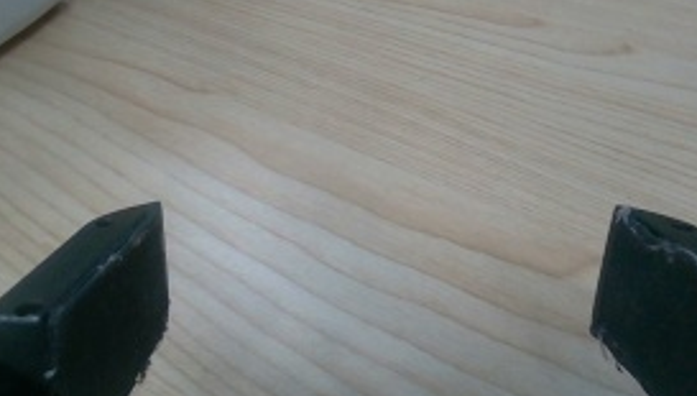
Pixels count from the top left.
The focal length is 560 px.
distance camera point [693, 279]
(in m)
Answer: Depth: 0.076 m.
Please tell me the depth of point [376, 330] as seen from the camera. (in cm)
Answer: The depth is 13.4 cm.
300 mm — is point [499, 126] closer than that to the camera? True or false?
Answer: true
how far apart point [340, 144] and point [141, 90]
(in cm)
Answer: Somewhere around 7.5 cm.
